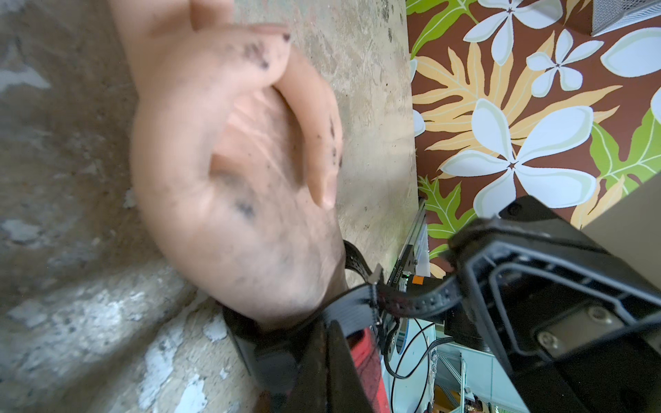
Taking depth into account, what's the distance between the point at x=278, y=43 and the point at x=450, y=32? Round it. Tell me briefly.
Best guess: 23in.
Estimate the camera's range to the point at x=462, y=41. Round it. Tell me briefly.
Roughly 19in.
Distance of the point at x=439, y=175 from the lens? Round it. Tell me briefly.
Estimated at 23in.
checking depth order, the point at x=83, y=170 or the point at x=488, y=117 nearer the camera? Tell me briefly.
That's the point at x=83, y=170.
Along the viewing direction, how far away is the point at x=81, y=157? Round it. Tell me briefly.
3in or so.
